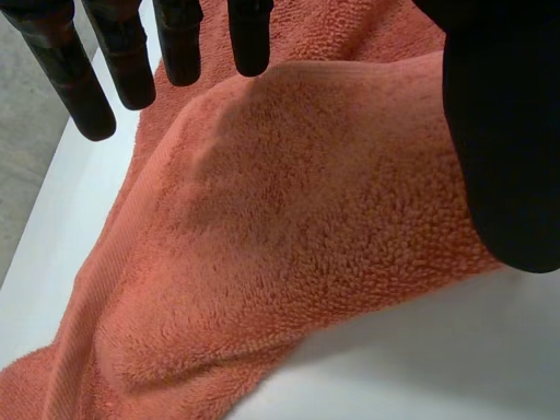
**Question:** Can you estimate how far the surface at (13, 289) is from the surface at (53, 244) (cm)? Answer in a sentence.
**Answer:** The real-world distance between the surface at (53, 244) and the surface at (13, 289) is approximately 10.6 centimeters.

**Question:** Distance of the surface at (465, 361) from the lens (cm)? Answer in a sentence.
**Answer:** The image puts the surface at (465, 361) at a depth of 11.6 centimeters.

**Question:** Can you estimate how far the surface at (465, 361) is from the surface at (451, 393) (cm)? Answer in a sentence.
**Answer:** As the crow flies, the surface at (451, 393) to the surface at (465, 361) is 0.9 centimeters.

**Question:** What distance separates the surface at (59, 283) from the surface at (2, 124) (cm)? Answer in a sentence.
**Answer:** distance from the surface at (59, 283) to the surface at (2, 124) is roughly 30.6 centimeters

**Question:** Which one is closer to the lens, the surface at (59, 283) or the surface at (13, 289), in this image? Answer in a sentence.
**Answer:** Checking the surface at (59, 283) against the surface at (13, 289), the one with less depth is the surface at (59, 283).

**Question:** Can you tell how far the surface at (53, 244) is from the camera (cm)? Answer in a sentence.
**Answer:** Seen from the camera, the surface at (53, 244) lies at a depth of 41.1 centimeters.

